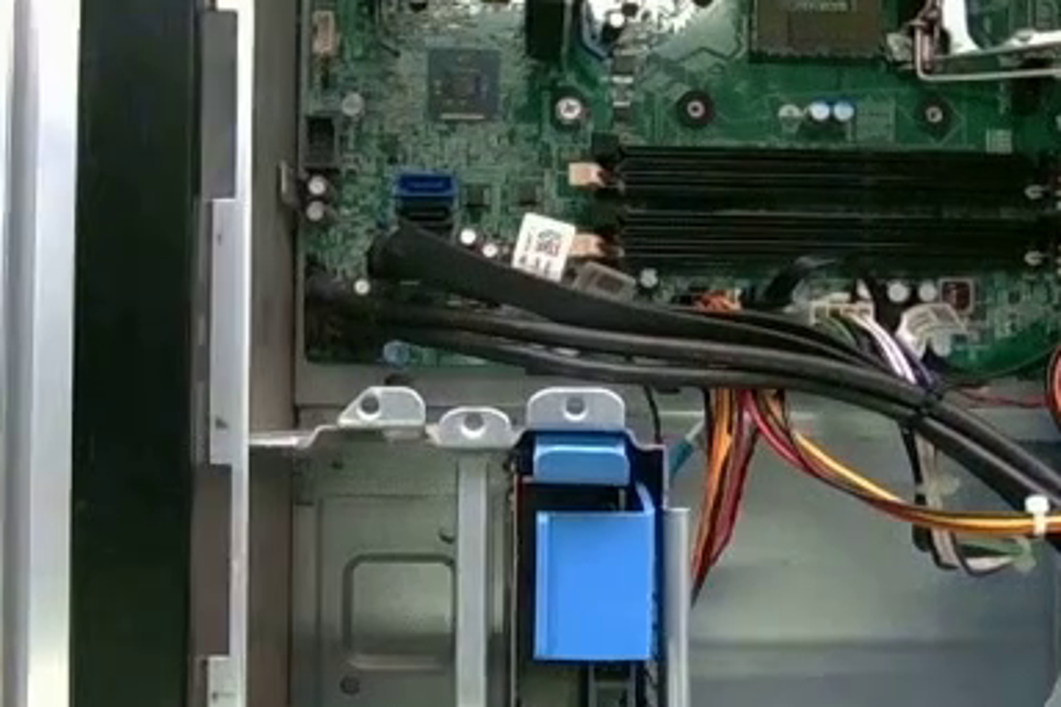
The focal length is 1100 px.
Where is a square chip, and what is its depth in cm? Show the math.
Location: (462, 73)
Opposite edges: (429, 85), (498, 85)
Size in the image = 498 − 429 = 69 px
Physical size ≈ 2.1 cm
Distance from the camera = focal length × physical size ÷ size in the image = 1100 × 2.1 ÷ 69 = 33.5 cm
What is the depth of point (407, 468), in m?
0.347
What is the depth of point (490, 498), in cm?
20.1
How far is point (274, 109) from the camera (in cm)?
31.1
